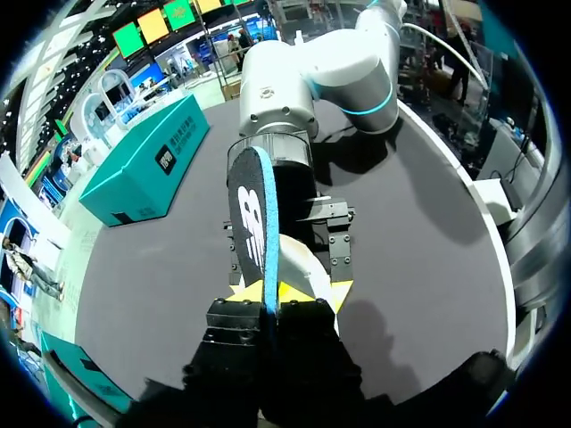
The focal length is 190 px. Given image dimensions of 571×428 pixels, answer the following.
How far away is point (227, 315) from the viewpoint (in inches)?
2.97

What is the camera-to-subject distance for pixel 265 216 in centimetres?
10.6

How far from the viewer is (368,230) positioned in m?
0.236

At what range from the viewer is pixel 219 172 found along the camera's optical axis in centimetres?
38.7

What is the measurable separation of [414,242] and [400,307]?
0.295 feet

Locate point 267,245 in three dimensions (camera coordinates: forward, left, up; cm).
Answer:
(10.0, 0.6, -1.7)

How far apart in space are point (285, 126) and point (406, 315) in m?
0.254

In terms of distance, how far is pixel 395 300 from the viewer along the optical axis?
174 millimetres

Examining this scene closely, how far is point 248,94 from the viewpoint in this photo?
0.191m

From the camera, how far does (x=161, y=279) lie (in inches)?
10.32

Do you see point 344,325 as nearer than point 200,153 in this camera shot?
Yes

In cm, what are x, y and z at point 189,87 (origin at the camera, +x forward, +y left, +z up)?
(465.5, 292.5, 410.8)

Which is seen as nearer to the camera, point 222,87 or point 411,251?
point 411,251

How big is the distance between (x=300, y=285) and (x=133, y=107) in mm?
5721

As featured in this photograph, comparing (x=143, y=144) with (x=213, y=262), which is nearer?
(x=213, y=262)

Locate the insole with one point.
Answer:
(253, 223)

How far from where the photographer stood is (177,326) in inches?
8.23

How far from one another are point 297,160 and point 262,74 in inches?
5.67
